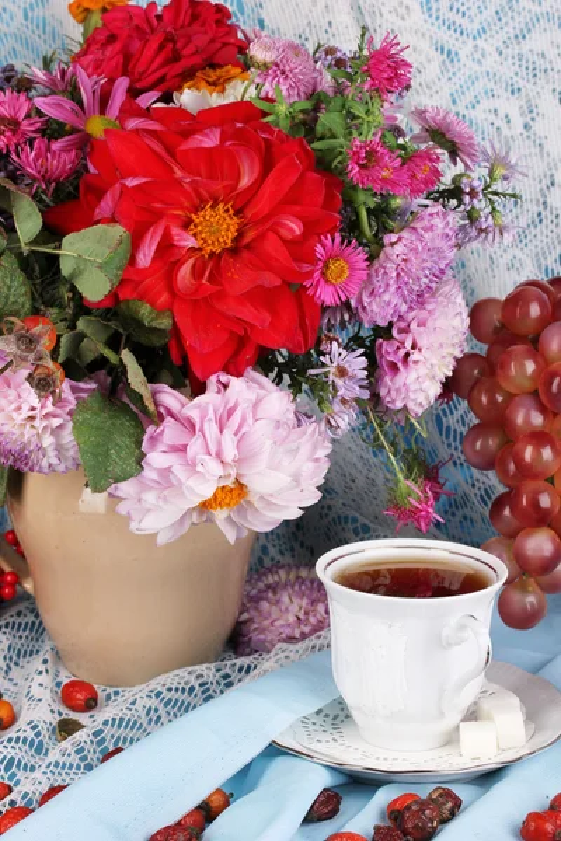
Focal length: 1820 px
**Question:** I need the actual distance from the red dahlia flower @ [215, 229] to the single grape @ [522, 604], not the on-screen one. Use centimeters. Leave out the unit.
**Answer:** 23.7

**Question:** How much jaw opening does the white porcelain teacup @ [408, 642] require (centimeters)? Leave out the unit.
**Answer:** 8.8

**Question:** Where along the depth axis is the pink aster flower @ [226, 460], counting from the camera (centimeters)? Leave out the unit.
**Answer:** 74.8

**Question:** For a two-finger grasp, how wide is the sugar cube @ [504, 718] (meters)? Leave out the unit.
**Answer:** 0.018

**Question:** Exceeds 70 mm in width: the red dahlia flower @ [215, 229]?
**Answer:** yes

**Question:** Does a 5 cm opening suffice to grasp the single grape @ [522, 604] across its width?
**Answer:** yes

